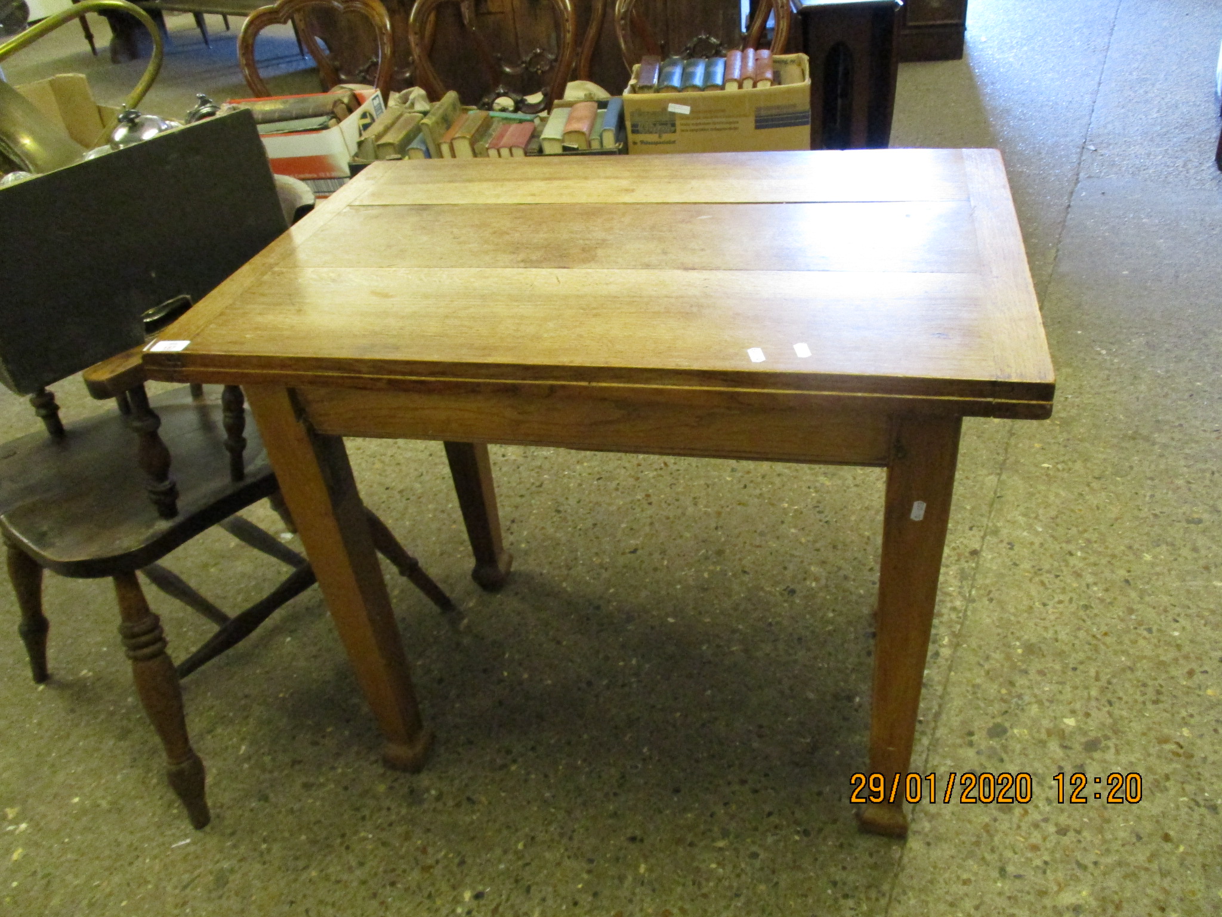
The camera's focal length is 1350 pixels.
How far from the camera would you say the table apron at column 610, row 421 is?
138.7 centimeters

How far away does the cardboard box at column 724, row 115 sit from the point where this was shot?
281.1 centimeters

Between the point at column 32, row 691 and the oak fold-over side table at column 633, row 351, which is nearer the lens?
the oak fold-over side table at column 633, row 351

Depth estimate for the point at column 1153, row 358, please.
247.8 centimeters

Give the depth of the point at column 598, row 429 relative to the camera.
139.7 centimeters

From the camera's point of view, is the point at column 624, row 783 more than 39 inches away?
yes

